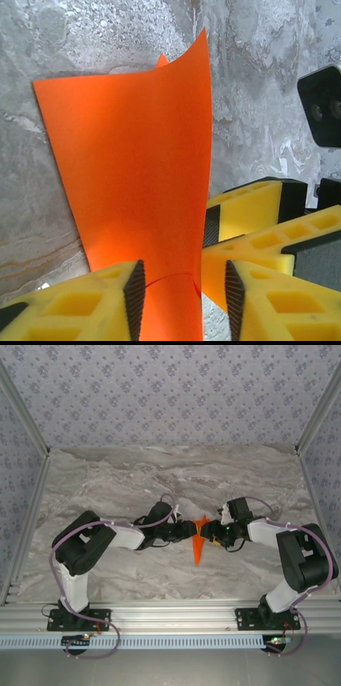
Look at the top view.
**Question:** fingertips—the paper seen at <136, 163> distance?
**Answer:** around 4.6 centimeters

